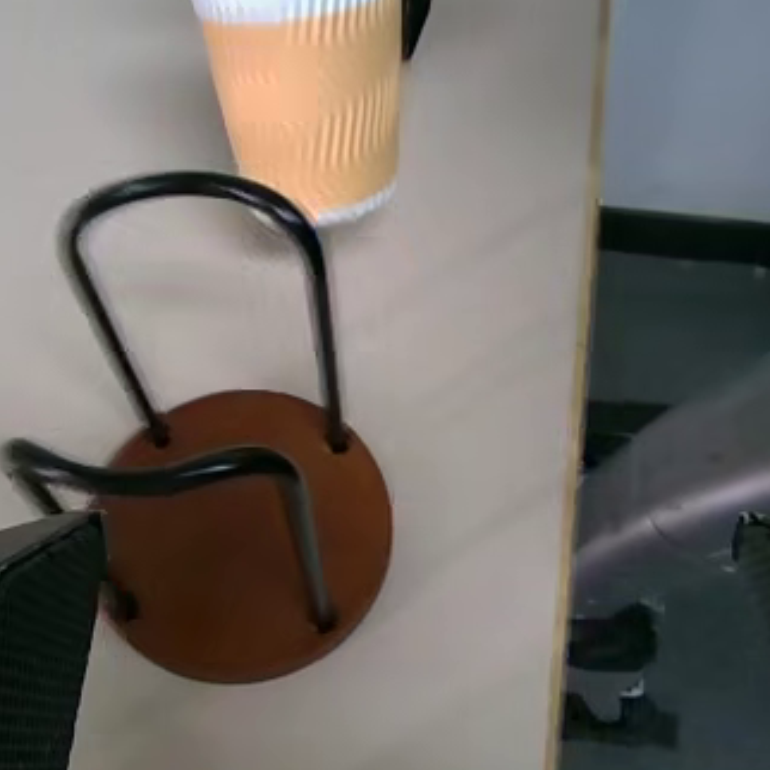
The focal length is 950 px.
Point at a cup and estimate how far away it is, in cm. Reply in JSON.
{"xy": [300, 1], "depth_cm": 27.6}
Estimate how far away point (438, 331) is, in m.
0.354
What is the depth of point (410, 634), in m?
0.302
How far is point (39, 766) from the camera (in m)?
0.082
